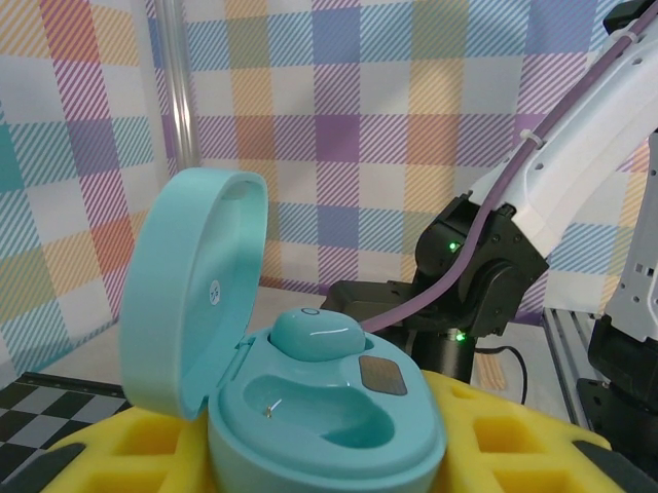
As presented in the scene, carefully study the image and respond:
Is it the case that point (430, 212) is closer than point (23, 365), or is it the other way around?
point (23, 365)

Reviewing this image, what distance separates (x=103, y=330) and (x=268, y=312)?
0.299 metres

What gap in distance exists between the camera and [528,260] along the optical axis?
0.274m

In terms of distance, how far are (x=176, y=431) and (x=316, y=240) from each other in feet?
2.590

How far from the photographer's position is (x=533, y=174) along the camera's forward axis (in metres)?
0.271

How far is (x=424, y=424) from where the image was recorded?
6.1 cm

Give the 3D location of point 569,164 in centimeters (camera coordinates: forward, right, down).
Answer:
(26.6, 16.4, -5.5)

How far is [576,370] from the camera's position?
0.564m

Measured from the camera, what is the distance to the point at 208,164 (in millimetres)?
886

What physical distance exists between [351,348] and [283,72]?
0.774m

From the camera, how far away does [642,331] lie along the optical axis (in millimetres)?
373

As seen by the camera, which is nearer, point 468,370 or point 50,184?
point 468,370

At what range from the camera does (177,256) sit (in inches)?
2.10

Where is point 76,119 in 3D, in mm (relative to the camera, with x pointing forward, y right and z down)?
(641, -395, -206)

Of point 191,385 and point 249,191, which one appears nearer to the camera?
point 191,385

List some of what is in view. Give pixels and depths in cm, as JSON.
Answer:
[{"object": "seated earbud", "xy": [317, 335], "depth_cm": 8.0}]

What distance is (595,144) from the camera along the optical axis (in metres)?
0.267

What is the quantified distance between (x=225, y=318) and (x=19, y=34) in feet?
2.240
